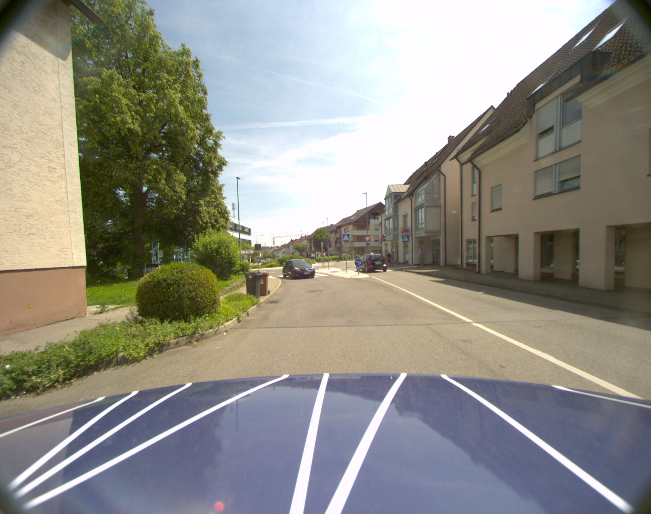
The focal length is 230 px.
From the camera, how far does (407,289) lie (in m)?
9.83

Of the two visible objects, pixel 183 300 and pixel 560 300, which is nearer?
pixel 183 300

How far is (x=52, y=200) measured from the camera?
4.87 metres

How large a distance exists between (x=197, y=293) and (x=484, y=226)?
1508cm

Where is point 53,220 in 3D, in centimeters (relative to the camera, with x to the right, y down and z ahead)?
(-580, -83, 486)

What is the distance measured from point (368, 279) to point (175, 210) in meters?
12.0

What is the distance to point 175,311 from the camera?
429 centimetres

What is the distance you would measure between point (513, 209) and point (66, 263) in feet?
54.3

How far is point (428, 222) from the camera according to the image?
2183cm

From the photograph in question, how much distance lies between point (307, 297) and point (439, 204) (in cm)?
1824

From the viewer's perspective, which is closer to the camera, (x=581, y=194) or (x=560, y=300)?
(x=560, y=300)

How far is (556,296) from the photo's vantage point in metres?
6.70

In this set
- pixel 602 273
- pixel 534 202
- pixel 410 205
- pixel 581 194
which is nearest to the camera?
pixel 602 273

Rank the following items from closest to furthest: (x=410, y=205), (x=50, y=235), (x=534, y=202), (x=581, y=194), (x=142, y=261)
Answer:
(x=50, y=235) < (x=581, y=194) < (x=534, y=202) < (x=142, y=261) < (x=410, y=205)

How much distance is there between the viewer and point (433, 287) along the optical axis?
9.86 meters

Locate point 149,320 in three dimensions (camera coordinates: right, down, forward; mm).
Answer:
(-3280, 1121, 4223)

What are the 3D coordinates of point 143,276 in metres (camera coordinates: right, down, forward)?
(-11.68, 1.08, 14.55)

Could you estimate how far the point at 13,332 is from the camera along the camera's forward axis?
4.24 metres

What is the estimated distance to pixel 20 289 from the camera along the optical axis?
14.3 ft

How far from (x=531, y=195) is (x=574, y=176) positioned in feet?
5.69

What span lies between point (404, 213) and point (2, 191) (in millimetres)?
28049

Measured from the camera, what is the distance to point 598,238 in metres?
7.94

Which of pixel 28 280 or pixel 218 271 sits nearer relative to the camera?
pixel 28 280
